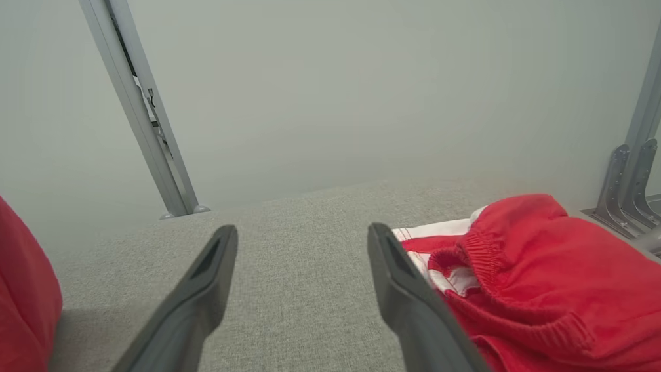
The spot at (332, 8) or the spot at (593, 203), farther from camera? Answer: The spot at (593, 203)
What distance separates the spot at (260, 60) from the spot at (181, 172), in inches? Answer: About 11.5 in
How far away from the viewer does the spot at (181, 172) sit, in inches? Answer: About 27.1 in
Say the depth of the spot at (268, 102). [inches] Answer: About 25.5 in
